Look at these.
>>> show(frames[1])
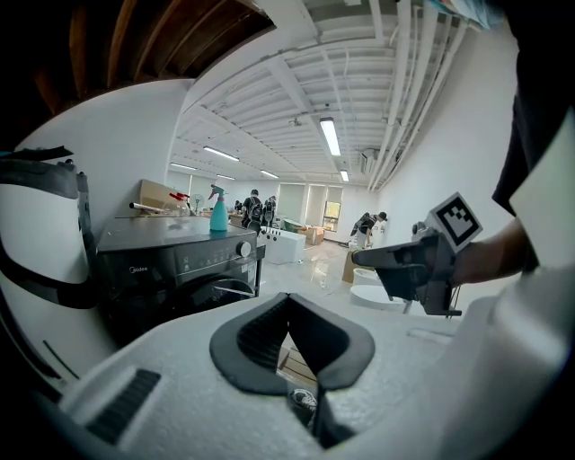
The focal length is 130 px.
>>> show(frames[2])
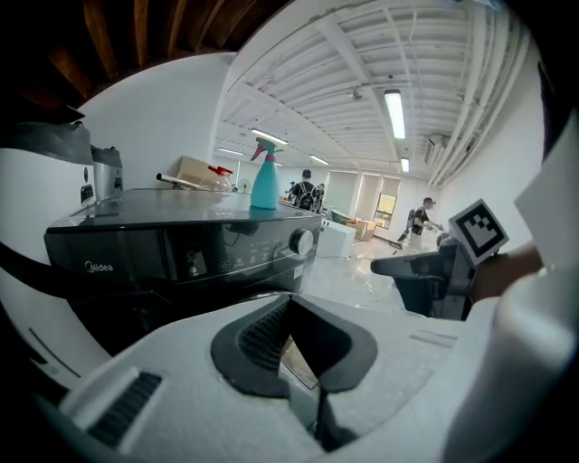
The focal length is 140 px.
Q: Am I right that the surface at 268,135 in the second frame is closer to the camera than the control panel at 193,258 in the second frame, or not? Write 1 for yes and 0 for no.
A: 0
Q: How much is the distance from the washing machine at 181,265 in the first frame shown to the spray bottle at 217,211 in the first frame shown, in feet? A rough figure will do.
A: About 1 ft.
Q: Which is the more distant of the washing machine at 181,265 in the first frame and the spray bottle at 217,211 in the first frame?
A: The spray bottle lies farther out.
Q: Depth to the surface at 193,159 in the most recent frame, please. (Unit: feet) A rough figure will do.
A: That's 4 ft.
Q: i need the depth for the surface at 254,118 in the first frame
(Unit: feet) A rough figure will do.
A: About 7 ft from the camera.
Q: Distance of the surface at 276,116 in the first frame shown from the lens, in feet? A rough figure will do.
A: Somewhere near 7 ft.
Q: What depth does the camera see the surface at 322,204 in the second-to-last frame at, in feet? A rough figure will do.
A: 17 ft or so.
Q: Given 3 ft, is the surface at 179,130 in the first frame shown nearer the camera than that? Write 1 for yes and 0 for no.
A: 0
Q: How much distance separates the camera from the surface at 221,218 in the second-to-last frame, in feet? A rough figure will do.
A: Roughly 2 ft from the viewpoint.
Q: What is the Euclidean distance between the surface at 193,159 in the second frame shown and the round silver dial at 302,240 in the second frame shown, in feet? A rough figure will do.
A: Just about 5 ft.
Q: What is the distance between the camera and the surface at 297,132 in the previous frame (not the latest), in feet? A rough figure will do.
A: I'd say 8 ft.
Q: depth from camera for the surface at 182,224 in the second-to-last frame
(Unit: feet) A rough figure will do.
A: Approximately 2 ft.
